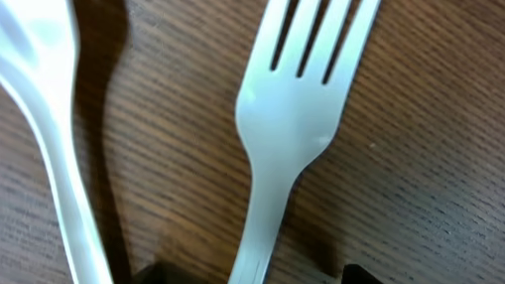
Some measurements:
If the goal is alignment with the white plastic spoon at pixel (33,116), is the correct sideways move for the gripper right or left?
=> Left
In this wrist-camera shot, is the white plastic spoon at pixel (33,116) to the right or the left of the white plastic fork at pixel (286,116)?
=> Left
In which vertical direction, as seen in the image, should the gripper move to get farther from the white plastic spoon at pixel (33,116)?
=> Down
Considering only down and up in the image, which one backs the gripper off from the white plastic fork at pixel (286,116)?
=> Down
